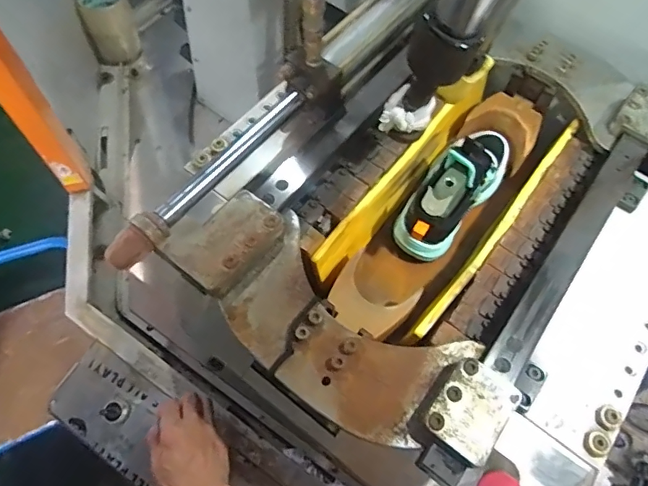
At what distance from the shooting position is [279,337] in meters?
0.462

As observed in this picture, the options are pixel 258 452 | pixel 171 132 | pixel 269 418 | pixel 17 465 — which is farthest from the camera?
pixel 17 465

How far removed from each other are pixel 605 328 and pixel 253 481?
44.8cm

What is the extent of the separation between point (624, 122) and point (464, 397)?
0.419 metres

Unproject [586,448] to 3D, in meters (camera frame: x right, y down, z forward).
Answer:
(0.255, 0.200, 0.460)

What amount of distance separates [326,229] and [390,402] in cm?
21.8

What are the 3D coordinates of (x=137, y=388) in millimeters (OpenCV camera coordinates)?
(-244, 191, 620)

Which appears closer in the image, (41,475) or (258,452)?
(258,452)

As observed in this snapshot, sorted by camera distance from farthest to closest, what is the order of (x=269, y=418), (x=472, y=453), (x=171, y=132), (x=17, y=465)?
(x=17, y=465) > (x=171, y=132) > (x=269, y=418) > (x=472, y=453)

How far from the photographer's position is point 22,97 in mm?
626

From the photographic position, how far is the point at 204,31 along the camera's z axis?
78.4cm

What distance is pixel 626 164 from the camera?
1.880 ft

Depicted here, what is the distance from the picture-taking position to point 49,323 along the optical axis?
993 mm

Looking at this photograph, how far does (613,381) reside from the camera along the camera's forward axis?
1.617 feet

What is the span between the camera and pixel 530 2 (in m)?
0.751

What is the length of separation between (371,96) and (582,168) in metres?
0.290

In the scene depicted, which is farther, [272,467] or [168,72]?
[168,72]

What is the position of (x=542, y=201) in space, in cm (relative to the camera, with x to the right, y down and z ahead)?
(27.2, -5.1, 58.9)

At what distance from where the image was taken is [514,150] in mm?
682

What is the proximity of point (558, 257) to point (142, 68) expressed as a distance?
2.898ft

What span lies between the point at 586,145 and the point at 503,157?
0.346 ft

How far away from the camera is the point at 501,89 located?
27.89 inches

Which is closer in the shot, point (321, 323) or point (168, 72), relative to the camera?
point (321, 323)
